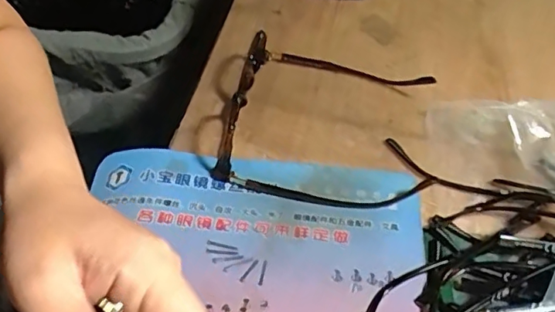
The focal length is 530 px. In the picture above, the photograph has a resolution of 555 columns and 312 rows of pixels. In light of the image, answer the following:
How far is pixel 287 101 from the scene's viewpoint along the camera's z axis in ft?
1.431

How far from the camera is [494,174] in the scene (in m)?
0.390

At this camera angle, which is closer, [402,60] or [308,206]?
[308,206]

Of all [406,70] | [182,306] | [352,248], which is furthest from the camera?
[406,70]

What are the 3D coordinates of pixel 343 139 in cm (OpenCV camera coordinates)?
(5.1, -1.3, 41.1)

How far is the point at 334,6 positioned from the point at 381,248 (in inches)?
10.25

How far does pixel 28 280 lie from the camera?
0.645 ft

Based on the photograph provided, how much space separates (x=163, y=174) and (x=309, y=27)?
210 millimetres

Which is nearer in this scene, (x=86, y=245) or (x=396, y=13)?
(x=86, y=245)

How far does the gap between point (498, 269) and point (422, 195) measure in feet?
0.219

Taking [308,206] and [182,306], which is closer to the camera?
[182,306]

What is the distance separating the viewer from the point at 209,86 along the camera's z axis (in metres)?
0.442

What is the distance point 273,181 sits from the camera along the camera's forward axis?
0.372 meters

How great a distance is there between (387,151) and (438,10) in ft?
0.628

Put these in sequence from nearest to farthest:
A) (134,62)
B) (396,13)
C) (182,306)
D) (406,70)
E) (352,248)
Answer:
(182,306) → (352,248) → (406,70) → (396,13) → (134,62)

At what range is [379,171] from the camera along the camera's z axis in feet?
1.262

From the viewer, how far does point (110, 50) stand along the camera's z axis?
2.078ft

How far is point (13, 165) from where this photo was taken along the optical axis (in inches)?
9.81

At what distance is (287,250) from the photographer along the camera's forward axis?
0.347 metres

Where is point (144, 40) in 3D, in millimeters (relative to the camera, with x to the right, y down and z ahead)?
(-160, -139, 637)

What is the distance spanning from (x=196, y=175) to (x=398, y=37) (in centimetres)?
23.9

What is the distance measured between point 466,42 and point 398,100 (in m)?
0.111

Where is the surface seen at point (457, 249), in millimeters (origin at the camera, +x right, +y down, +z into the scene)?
(121, 62, 354)
